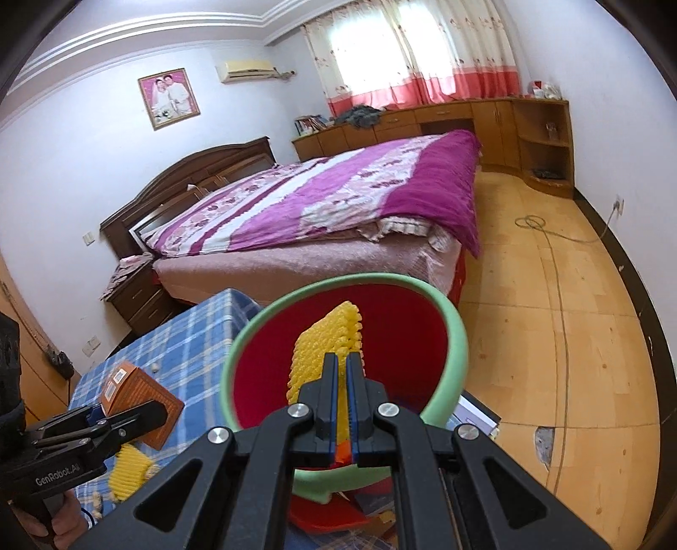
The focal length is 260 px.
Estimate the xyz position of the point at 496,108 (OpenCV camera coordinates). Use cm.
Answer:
(146.1, -173.9, 162.2)

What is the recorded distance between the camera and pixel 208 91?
1894 millimetres

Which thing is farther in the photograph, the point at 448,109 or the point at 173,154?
the point at 448,109

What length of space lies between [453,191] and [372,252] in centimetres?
29.7

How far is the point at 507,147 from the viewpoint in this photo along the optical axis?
1.78 m

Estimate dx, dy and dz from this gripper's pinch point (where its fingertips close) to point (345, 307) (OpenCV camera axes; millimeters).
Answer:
(2, -29, 23)

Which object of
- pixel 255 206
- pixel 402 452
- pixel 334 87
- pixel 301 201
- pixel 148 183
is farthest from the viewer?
pixel 334 87

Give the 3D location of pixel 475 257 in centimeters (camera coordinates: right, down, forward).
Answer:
(32.6, -8.8, 55.8)

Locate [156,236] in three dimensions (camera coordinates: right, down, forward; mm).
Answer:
(-1407, -446, 1605)

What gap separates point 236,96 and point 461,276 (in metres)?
3.11

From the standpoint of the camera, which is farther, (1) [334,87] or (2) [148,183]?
(1) [334,87]

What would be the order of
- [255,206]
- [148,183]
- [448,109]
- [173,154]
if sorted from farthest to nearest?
[448,109], [173,154], [148,183], [255,206]

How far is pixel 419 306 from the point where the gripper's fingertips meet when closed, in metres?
0.17

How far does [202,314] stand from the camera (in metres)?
0.45

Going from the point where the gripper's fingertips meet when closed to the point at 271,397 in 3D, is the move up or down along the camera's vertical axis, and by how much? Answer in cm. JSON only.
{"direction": "down", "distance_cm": 9.6}

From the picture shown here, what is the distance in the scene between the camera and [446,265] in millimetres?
569

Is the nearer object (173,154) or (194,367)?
(194,367)

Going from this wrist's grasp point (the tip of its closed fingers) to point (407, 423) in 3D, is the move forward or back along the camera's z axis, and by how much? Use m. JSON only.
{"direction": "back", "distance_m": 0.059}

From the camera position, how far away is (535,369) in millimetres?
645

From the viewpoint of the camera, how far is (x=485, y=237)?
4.281 ft

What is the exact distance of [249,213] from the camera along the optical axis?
1.35 metres

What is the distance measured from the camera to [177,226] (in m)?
1.64

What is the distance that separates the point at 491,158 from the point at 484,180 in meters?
0.34

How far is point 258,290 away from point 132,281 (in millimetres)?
1253

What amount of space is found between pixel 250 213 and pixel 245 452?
1.42 m

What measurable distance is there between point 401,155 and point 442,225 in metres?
0.88

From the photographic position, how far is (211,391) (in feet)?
0.92
